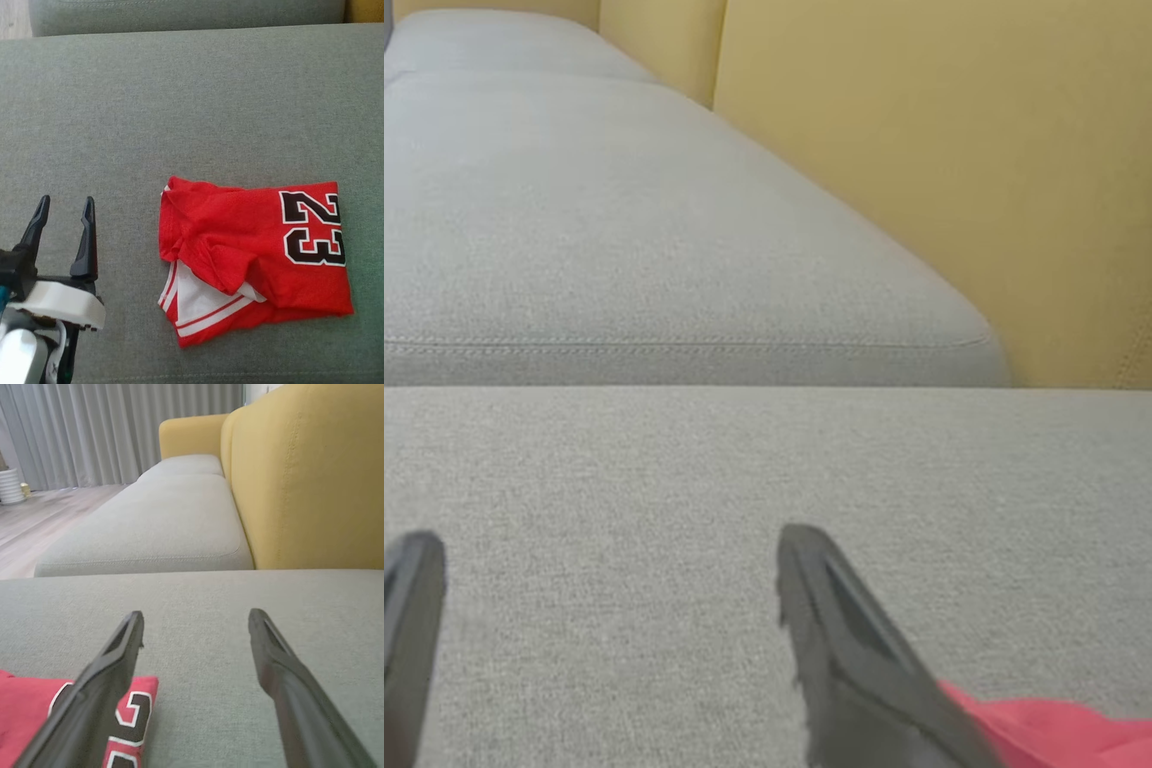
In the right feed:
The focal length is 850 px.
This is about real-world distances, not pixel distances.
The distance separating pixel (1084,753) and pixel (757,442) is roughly 20.6 centimetres.
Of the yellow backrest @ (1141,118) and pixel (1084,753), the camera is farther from the yellow backrest @ (1141,118).
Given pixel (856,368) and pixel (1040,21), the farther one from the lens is pixel (1040,21).
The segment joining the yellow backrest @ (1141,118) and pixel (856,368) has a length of 26.8 centimetres.
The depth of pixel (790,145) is 126.0 centimetres.
